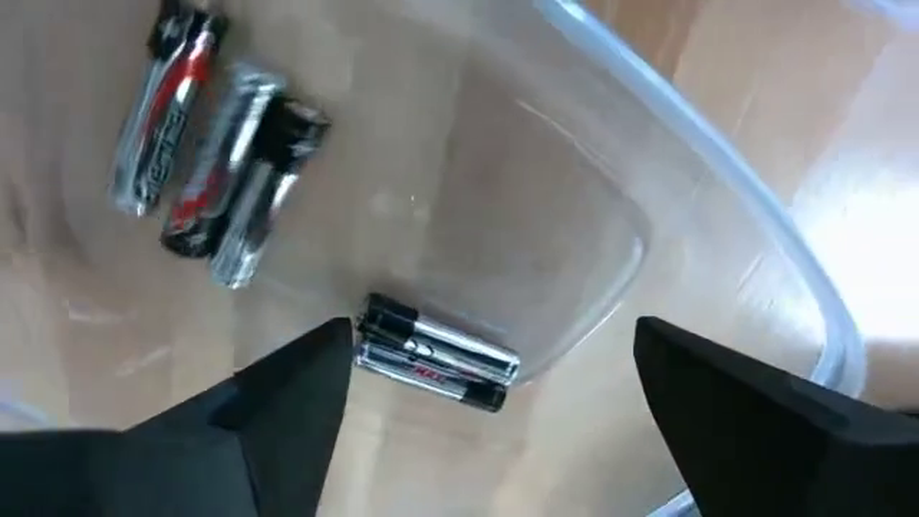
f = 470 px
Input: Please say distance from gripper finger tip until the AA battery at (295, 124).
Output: 6.5 cm
